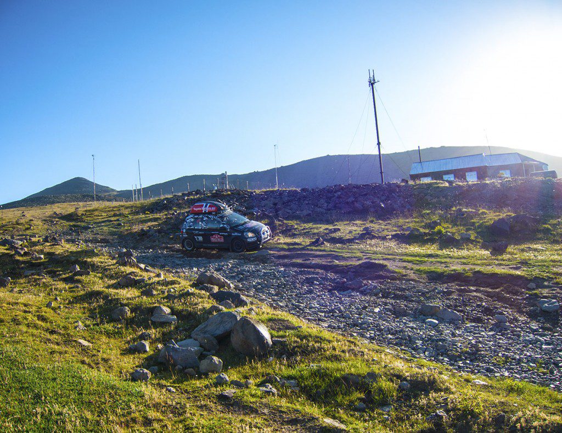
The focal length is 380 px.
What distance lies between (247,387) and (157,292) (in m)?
6.01

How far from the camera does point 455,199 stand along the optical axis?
98.7ft

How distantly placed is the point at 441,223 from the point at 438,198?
26.7 ft

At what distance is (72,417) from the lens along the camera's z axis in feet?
15.9

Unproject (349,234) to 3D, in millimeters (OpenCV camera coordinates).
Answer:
(4197, 1070, 23219)

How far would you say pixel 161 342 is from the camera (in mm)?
8188

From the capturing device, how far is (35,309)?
30.8 ft

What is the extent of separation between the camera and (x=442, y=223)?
23.8 metres

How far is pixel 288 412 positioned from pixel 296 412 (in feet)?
0.38

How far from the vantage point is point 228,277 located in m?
15.4

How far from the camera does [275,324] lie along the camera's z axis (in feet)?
28.4

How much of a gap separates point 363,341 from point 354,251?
1028 cm

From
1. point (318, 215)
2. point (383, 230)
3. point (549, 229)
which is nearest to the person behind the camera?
point (549, 229)

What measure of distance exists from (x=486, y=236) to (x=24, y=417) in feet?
68.8

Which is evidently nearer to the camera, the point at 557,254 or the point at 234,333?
the point at 234,333

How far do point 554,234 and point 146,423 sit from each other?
2100cm

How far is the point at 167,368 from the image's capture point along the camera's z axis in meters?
6.83

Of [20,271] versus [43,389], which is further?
[20,271]

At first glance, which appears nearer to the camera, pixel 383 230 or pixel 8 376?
pixel 8 376

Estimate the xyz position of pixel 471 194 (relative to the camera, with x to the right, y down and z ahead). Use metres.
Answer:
(14.96, -1.73, 29.97)

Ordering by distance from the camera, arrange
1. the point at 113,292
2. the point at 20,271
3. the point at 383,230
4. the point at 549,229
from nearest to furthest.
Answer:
1. the point at 113,292
2. the point at 20,271
3. the point at 549,229
4. the point at 383,230

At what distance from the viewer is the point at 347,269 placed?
15172 millimetres

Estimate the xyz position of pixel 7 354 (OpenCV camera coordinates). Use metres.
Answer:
(-4.75, 2.40, 6.62)
